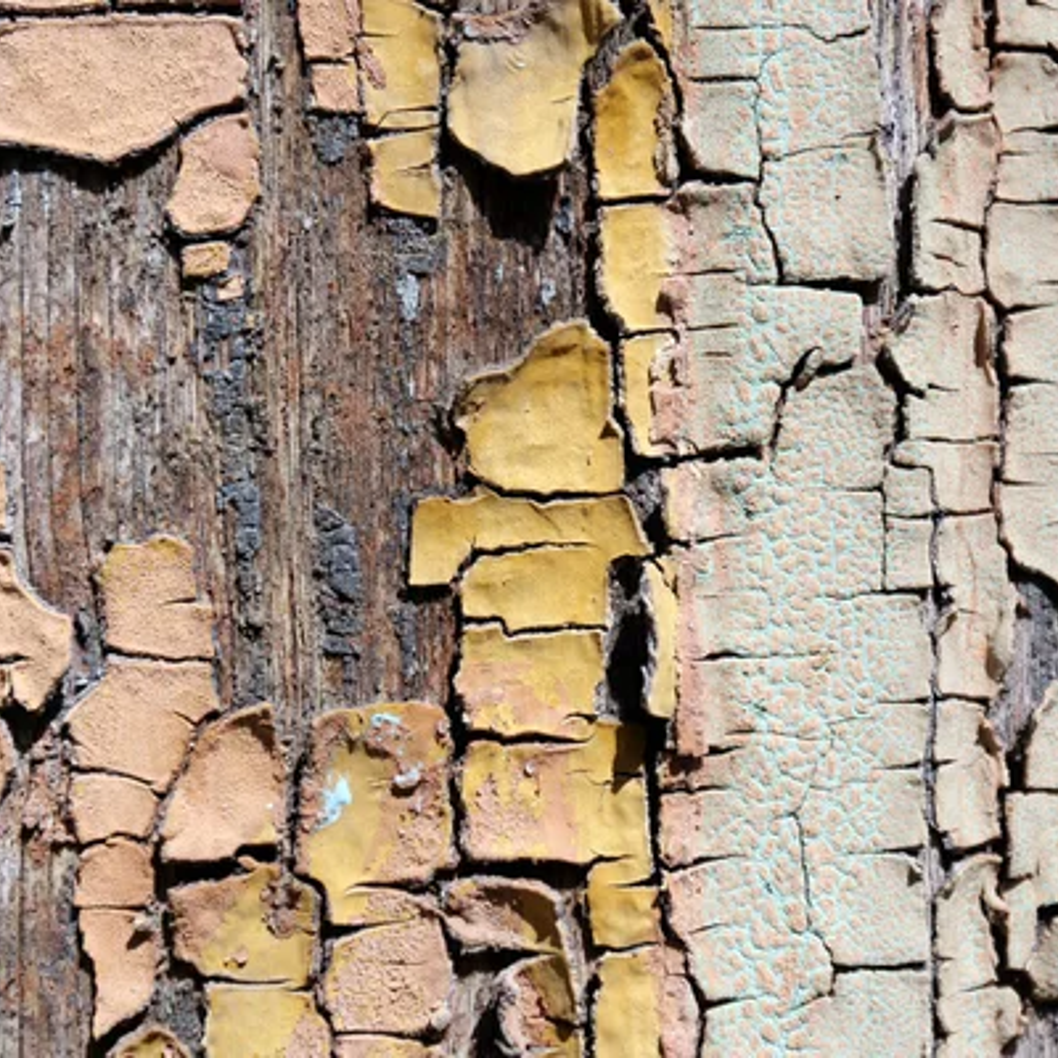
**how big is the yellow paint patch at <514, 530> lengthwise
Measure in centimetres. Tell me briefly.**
From one end to the other, the yellow paint patch at <514, 530> is roughly 2.3 cm.

